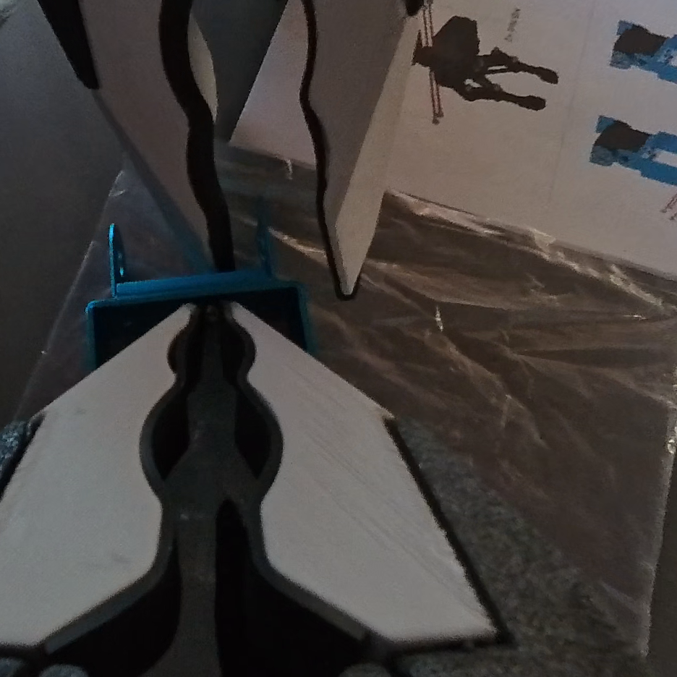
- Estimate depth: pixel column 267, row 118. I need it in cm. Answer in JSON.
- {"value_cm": 19.4}
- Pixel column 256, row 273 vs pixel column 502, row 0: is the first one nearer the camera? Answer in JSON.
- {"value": true}
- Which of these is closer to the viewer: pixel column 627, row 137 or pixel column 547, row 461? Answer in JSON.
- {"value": "pixel column 547, row 461"}
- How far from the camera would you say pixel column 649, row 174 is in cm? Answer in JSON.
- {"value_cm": 21.4}
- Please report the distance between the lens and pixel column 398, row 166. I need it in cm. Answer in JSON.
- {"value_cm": 19.7}
